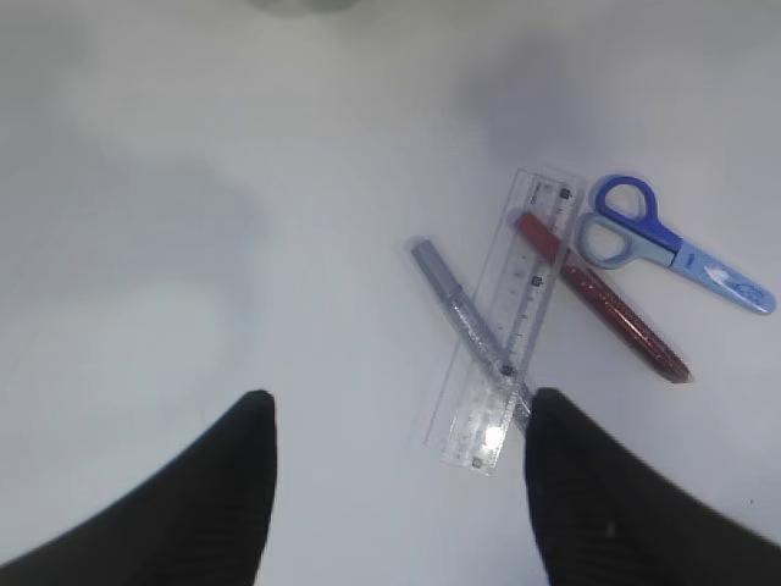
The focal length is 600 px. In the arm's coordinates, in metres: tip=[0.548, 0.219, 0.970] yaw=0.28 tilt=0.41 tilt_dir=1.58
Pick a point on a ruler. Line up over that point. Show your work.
Ruler: pixel (505, 320)
Going straight down, the gripper lands at: (353, 341)
Offset right in the picture ≈ 0.082 m
Offset up in the picture ≈ 0.012 m
Picture right, in the arm's axes = (cos(yaw), sin(yaw)) = (cos(0.28), sin(0.28)) = (0.961, 0.276)
Picture up, in the arm's axes = (-sin(yaw), cos(yaw)) = (-0.276, 0.961)
Move = offset right × picture right + offset up × picture up = 0.082 × (0.961, 0.276) + 0.012 × (-0.276, 0.961) = (0.075, 0.034) m
Goal = tip + move = (0.548, 0.219) + (0.075, 0.034) = (0.623, 0.253) m
Distance to move = √(0.075² + 0.034²) = 0.082 m
Lined up before the move (within 0.02 m)? 0.082 ≥ 0.02, so no
